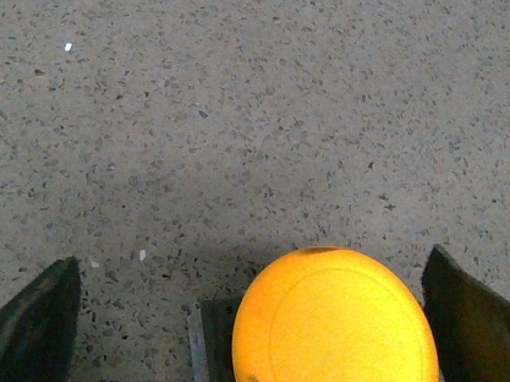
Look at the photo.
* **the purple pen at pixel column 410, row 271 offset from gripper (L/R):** not visible
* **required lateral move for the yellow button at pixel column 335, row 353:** right
